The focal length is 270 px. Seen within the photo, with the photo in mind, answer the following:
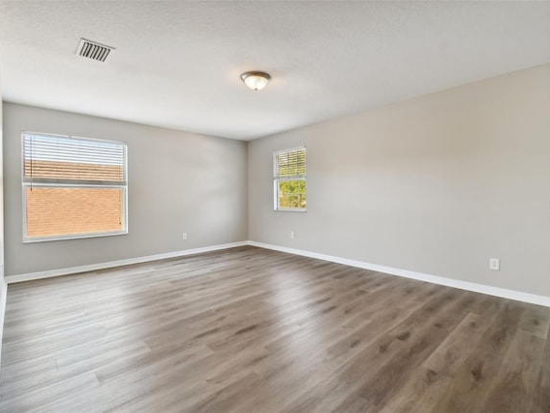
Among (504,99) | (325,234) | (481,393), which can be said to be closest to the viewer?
(481,393)

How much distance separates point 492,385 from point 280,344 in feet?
4.54

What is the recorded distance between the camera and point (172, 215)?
5.34 m

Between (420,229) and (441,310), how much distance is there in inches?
49.8

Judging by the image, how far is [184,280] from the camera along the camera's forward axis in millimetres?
3813

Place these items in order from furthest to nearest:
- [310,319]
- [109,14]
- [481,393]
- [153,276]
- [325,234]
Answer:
[325,234] > [153,276] > [310,319] > [109,14] > [481,393]

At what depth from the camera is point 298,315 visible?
2.67 meters

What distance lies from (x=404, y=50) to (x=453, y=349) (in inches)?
101

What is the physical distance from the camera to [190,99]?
369cm

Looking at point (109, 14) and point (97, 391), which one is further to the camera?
point (109, 14)

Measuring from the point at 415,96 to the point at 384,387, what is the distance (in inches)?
138

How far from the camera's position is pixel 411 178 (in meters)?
3.83

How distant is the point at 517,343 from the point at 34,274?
18.5 ft

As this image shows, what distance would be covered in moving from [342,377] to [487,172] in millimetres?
2903

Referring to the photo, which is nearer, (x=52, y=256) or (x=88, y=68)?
(x=88, y=68)

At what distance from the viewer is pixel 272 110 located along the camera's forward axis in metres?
4.20

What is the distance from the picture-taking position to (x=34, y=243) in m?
3.94

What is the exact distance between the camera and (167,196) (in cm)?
526

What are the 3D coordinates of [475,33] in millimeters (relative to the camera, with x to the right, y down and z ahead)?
(1670, -1435, 2264)

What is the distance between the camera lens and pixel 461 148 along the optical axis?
336 centimetres

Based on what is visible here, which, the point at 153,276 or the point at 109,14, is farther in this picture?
the point at 153,276

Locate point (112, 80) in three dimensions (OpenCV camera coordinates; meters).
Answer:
(-1.84, -1.42, 3.11)

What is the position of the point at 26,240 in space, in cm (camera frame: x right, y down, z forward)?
(-351, 49, 388)
